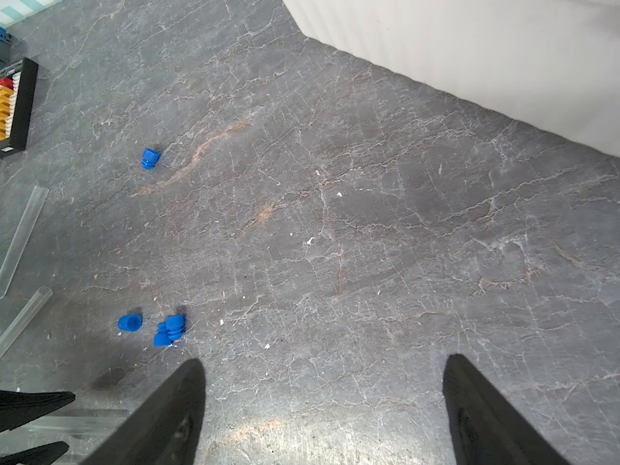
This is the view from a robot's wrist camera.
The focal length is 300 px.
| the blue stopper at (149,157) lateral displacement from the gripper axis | Left by 20.2 centimetres |
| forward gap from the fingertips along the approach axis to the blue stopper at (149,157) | 27.6 centimetres |
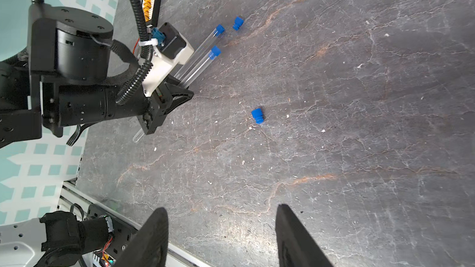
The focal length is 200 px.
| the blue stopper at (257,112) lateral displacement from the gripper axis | Right by 6.0 centimetres |
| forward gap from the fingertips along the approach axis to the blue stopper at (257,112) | 23.5 centimetres |
